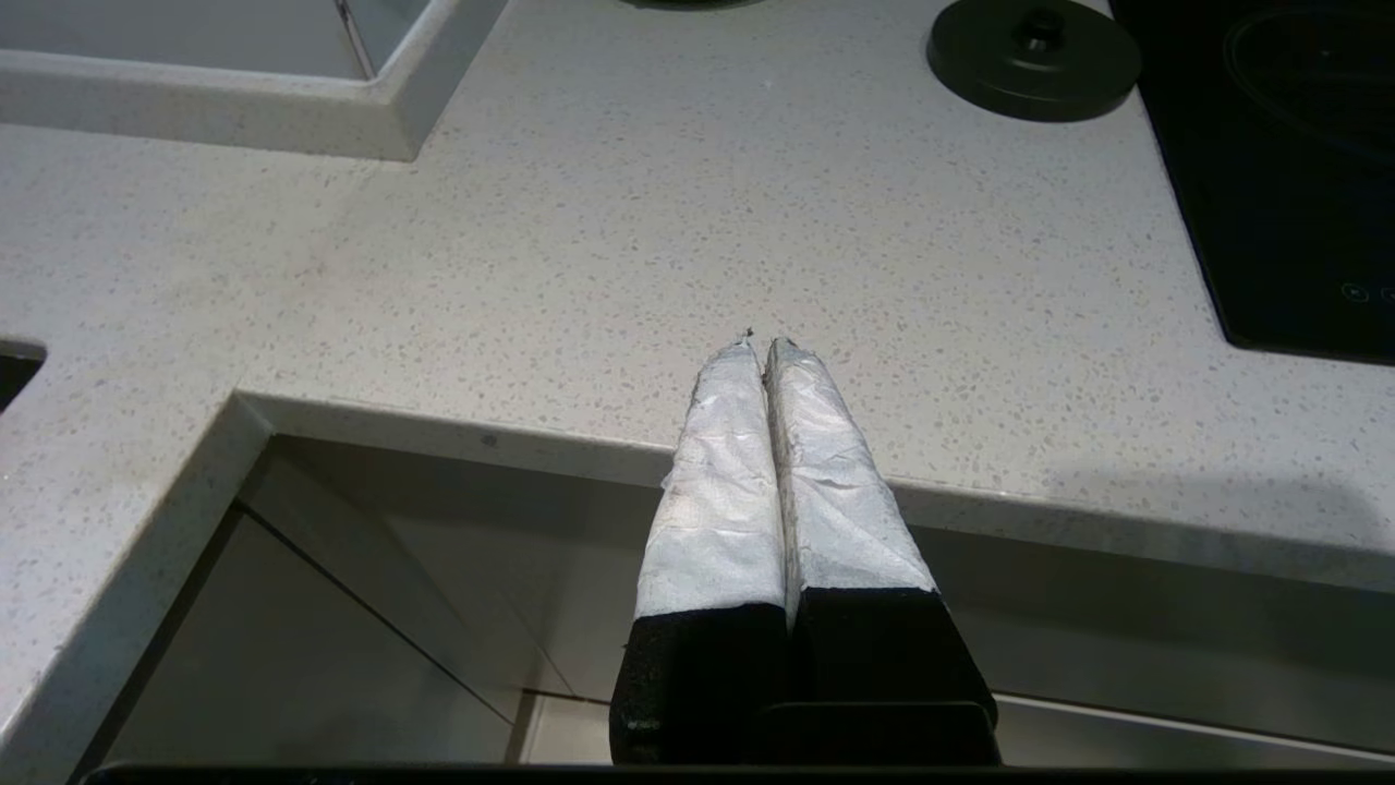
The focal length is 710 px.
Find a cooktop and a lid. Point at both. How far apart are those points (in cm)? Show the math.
Cooktop: at (1266, 83), depth ≈ 47.7 cm
Lid: at (1033, 58), depth ≈ 47.4 cm
Offset in the image plane ≈ 16.0 cm
Depth offset = 47.7 − 47.4 = 0.3 cm
Distance = √(offset in the image plane² + depth offset²) = √(16.0² + 0.3²) = 16.0 cm
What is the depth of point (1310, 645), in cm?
43.6
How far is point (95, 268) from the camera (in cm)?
39.1
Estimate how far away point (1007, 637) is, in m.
0.52
